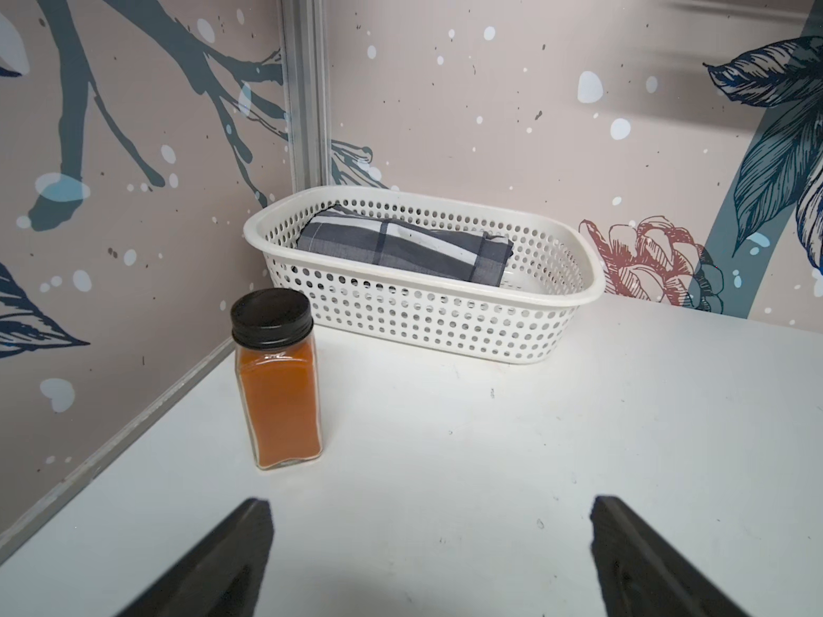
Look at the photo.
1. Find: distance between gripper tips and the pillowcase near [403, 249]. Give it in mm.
337
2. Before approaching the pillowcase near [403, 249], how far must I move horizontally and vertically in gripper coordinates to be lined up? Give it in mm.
left: 35 and down: 38
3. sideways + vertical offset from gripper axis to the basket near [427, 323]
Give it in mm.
left: 7 and down: 72
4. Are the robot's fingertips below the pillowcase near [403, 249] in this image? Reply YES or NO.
YES
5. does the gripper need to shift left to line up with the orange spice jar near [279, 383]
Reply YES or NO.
YES
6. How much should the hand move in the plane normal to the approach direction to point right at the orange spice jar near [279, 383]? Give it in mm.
left: 89 and down: 39
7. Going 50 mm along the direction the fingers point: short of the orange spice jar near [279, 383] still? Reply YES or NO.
YES
